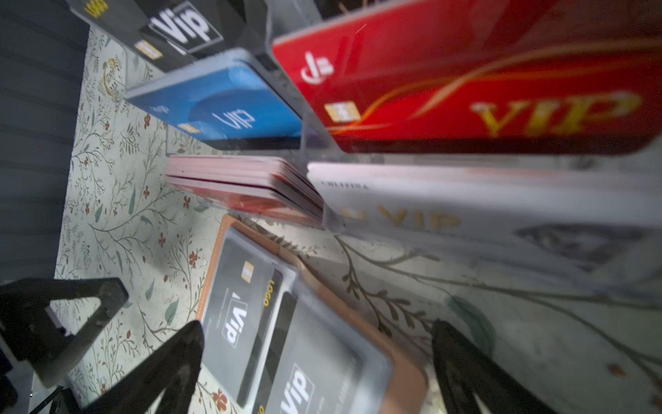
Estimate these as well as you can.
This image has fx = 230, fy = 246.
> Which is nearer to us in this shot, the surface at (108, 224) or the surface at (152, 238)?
surface at (152, 238)
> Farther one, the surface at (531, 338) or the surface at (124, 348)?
surface at (124, 348)
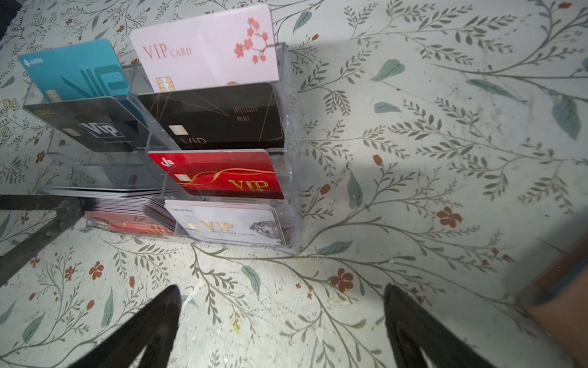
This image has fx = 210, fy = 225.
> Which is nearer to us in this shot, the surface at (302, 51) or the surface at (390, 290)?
surface at (390, 290)
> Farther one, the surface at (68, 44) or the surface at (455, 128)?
surface at (68, 44)
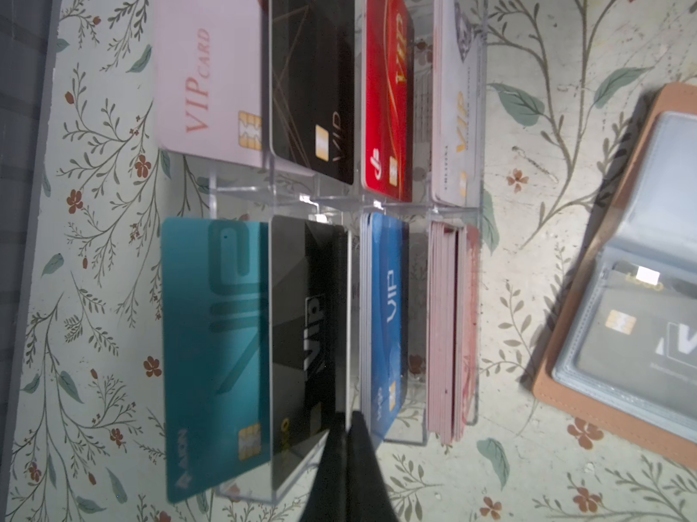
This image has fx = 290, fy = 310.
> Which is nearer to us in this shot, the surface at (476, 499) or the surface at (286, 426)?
surface at (286, 426)
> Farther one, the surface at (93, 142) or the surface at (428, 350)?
surface at (93, 142)
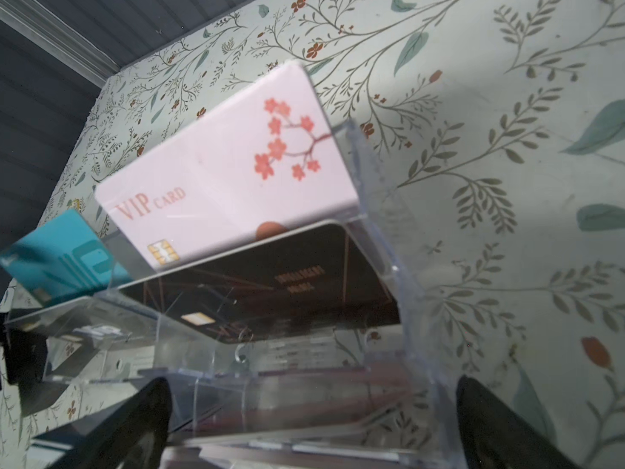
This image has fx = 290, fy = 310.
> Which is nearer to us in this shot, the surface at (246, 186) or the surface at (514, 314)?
surface at (246, 186)
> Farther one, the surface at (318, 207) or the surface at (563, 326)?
surface at (563, 326)
